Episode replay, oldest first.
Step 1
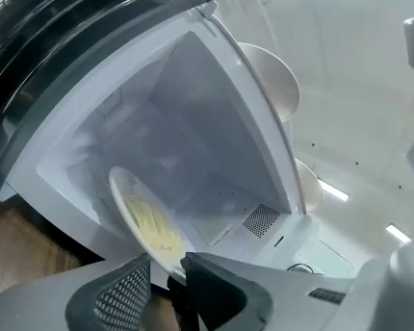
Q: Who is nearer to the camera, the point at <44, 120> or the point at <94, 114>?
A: Looks like the point at <44, 120>.
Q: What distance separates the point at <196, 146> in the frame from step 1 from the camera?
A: About 37.3 centimeters.
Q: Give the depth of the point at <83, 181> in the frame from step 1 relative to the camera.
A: Looks like 11.1 centimeters.
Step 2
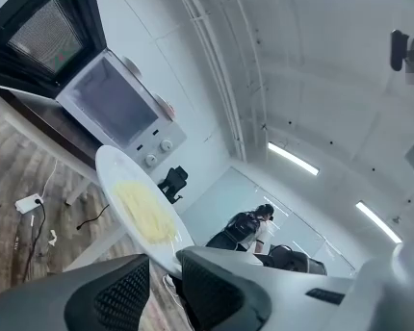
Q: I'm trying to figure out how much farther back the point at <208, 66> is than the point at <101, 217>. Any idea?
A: Looks like 154.1 centimeters.
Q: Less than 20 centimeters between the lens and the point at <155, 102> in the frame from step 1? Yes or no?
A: No.
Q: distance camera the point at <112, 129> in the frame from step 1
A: Close to 27.7 centimeters.
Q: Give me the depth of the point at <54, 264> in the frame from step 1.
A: 5.7 centimeters.
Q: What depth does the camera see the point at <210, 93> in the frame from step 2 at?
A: Around 305.6 centimeters.
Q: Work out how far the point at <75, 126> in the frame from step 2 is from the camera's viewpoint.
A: 33.0 centimeters, roughly.
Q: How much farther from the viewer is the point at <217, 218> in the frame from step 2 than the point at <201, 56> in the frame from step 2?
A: Approximately 129.1 centimeters.
